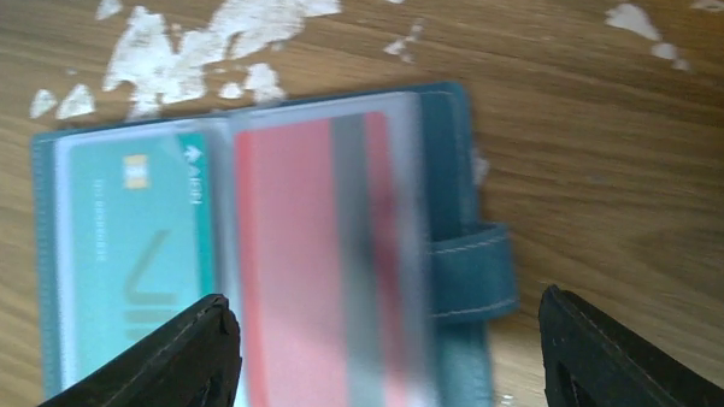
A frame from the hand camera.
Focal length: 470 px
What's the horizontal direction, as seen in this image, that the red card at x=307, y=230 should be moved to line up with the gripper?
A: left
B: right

B: right

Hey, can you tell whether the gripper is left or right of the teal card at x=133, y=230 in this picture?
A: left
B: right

B: right

